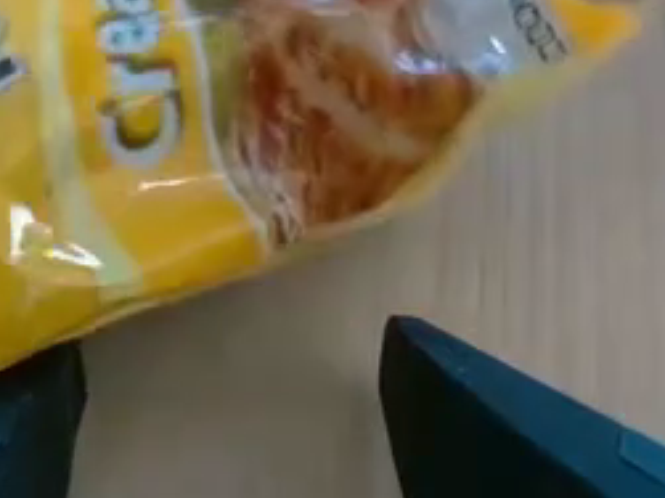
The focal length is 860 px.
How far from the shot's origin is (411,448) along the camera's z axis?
10.0 centimetres

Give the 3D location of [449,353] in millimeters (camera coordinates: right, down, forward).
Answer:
(12, 11, 98)

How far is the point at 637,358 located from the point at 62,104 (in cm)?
8.7

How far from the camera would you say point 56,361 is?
0.088 metres

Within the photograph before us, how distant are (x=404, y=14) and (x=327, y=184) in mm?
22

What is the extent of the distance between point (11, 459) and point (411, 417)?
0.046 m

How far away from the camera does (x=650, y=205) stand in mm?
139

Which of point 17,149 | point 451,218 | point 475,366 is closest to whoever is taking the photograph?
point 17,149

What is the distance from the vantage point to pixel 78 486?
0.314ft

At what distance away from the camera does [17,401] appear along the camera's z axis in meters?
0.076

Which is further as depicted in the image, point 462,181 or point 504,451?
point 462,181

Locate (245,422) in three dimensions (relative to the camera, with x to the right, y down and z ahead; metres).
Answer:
(-0.011, 0.021, 0.105)

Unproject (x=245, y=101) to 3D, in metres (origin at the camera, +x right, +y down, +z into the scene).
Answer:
(-0.009, -0.014, 0.083)

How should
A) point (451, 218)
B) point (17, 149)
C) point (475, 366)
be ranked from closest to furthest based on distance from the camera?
point (17, 149) < point (475, 366) < point (451, 218)

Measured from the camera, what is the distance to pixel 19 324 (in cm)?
7.2

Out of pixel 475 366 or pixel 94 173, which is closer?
pixel 94 173

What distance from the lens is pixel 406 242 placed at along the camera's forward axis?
0.402 ft

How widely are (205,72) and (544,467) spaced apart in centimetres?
4.5

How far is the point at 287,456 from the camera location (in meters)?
0.105

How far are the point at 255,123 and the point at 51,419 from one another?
3.6 cm

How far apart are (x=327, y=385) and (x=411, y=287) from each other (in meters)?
0.019

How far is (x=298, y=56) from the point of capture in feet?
0.284

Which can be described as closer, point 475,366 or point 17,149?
point 17,149
